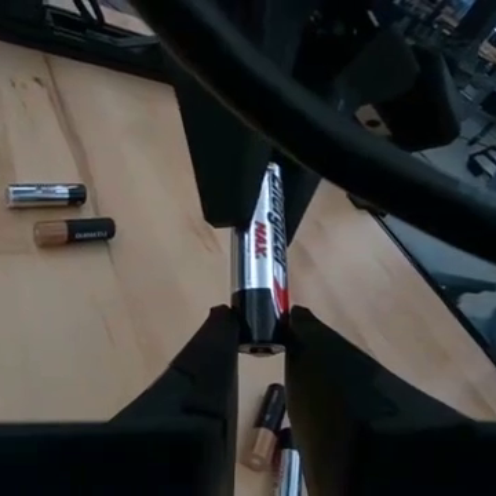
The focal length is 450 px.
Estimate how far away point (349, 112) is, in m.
0.147
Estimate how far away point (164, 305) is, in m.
0.274
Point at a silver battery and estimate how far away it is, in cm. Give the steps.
Pixel: (25, 194)
Endpoints: (6, 196), (86, 196)
Span in pixels = 86 − 6 = 80 px
Real span ≈ 4.9 cm
Distance = focal length × real span / span in pixels = 450 × 4.9 / 80 = 27.6 cm
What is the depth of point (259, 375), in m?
0.268
